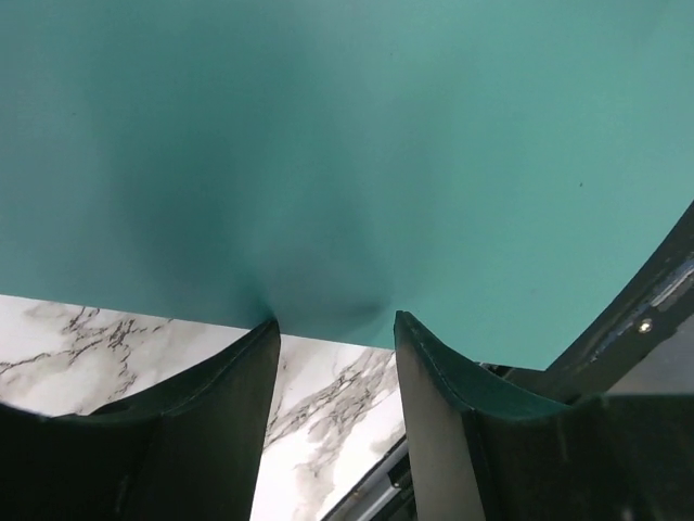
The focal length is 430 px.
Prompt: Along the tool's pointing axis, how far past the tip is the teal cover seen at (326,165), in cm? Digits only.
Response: 2.8

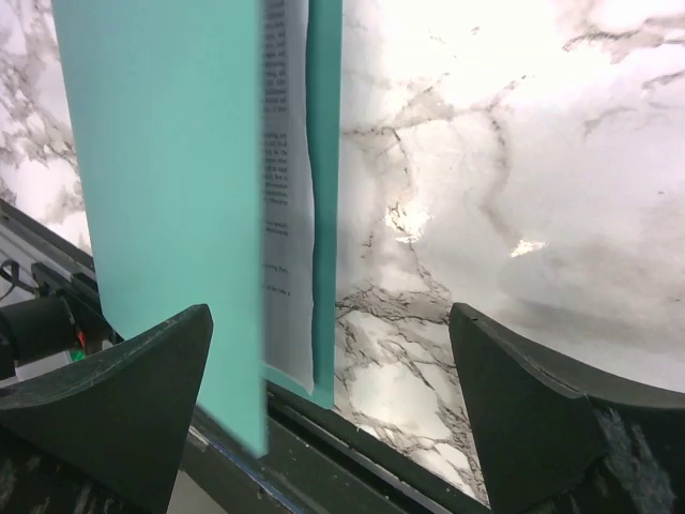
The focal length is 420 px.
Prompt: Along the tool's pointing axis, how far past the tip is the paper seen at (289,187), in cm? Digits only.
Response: 9.1

